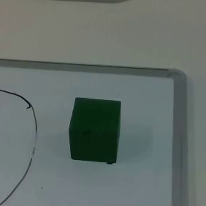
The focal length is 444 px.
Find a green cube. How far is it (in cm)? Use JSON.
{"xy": [94, 129], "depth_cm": 44.8}
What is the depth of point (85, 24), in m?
0.671
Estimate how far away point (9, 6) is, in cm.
70.3
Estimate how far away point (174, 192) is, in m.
0.459
